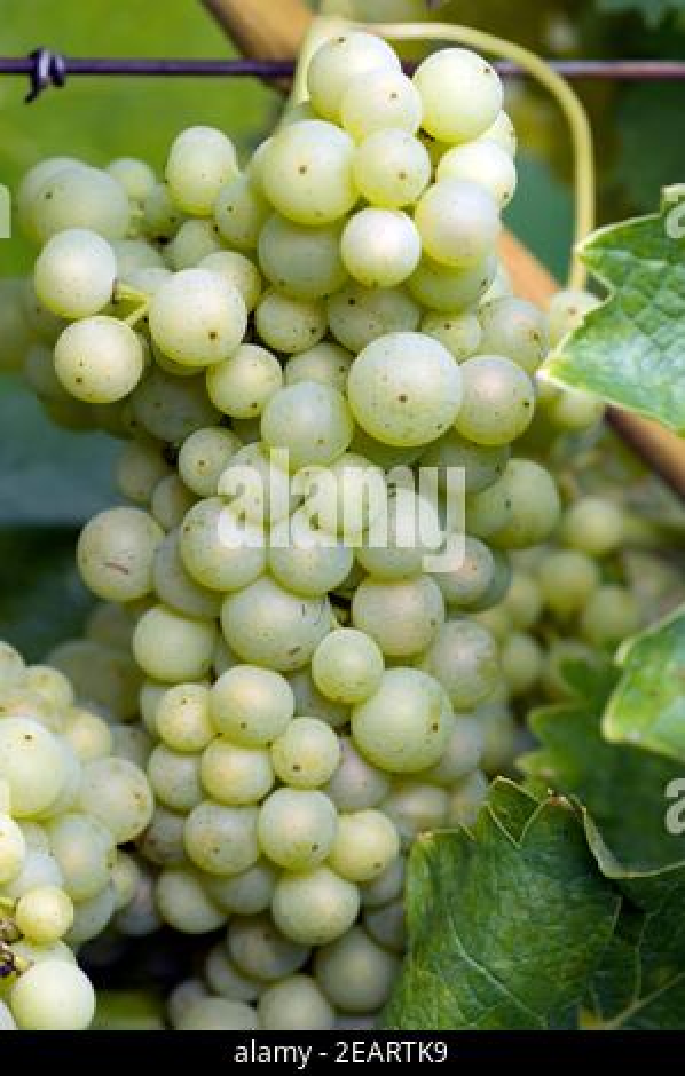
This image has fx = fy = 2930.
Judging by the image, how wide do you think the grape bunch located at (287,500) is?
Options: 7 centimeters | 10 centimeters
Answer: 7 centimeters
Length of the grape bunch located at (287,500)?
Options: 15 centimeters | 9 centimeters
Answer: 15 centimeters
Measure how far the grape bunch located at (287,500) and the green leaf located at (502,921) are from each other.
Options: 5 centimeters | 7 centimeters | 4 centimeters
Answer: 7 centimeters
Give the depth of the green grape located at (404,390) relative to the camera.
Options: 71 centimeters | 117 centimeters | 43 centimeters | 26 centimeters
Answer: 43 centimeters
